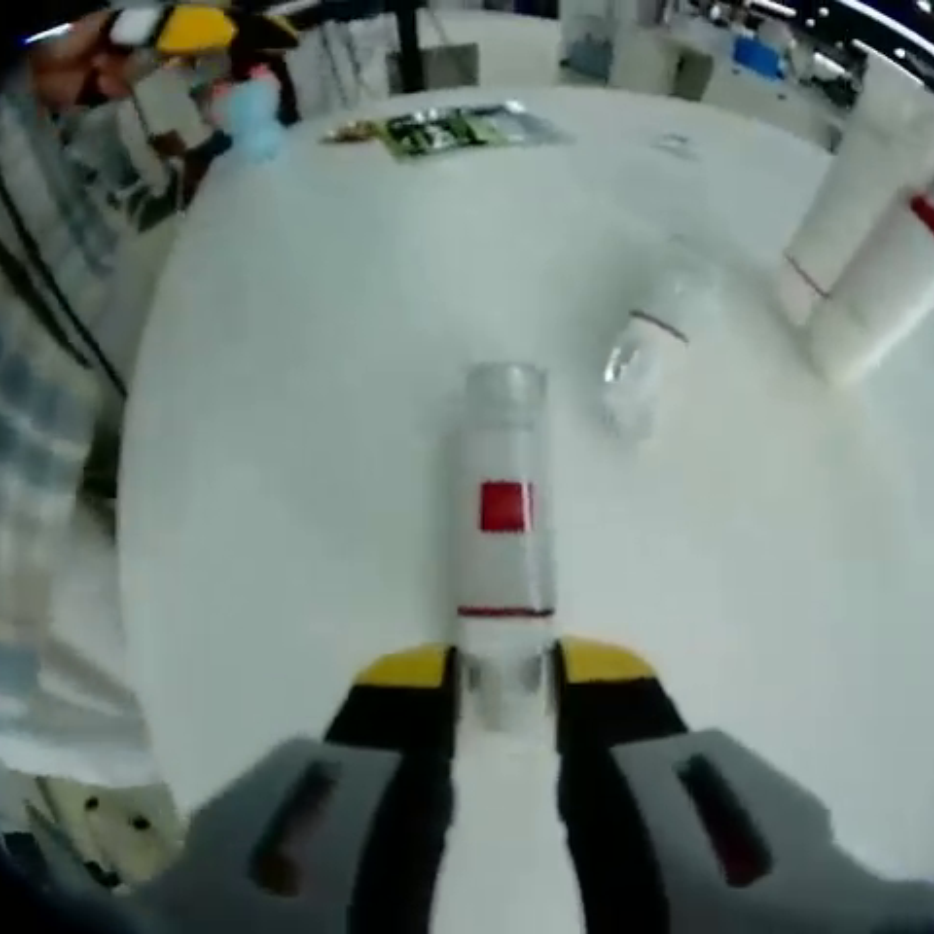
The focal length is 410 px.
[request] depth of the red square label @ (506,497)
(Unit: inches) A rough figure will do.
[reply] 5 inches.
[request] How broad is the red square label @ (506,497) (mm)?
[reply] About 14 millimetres across.
